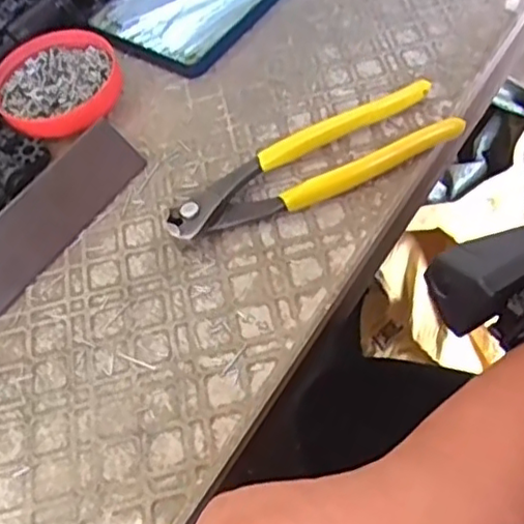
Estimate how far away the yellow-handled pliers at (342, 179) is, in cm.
37.7
